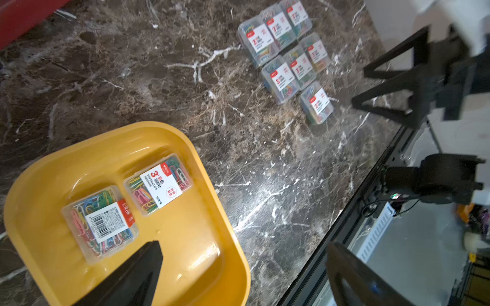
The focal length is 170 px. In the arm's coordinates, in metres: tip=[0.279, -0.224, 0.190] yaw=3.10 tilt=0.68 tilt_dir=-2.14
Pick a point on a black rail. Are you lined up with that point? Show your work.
Black rail: at (344, 219)
Spot straight below the gripper: (197, 201)
Gap right in the picture ~ 0.322 m
Gap up in the picture ~ -0.058 m
Picture right, in the arm's axes = (cos(yaw), sin(yaw)) = (cos(3.10), sin(3.10)) = (-0.999, 0.042)
Picture up, in the arm's axes = (-sin(yaw), cos(yaw)) = (-0.042, -0.999)
Move = gap right * picture right + gap up * picture up = 0.322 * (-0.999, 0.042) + (-0.058) * (-0.042, -0.999) = (-0.319, 0.071) m
Goal = tip + move = (0.279, -0.224) + (-0.319, 0.071) = (-0.040, -0.153) m
Distance to move = sqrt((-0.319)**2 + 0.071**2) = 0.327 m
Lined up (within 0.02 m)? 0.327 >= 0.02, so no
